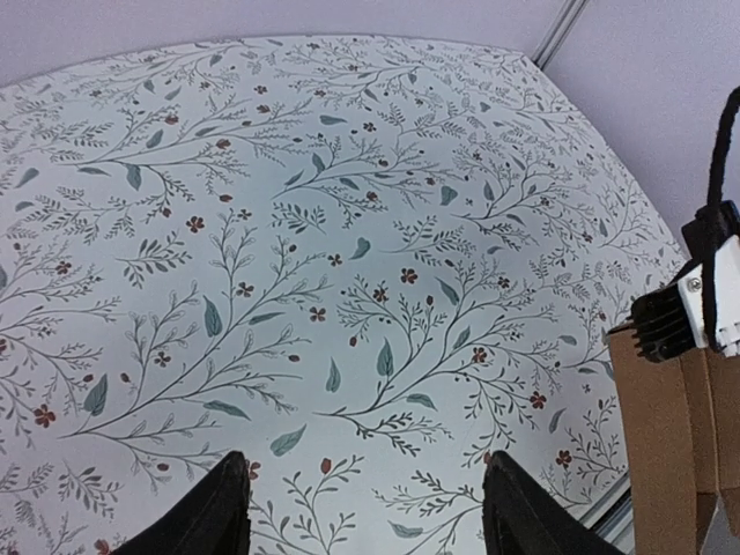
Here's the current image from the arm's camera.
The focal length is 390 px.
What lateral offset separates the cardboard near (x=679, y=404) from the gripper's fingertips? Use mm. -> 190 right
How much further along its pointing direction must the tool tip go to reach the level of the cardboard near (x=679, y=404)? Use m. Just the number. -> 0.067
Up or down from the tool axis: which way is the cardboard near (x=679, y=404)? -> down
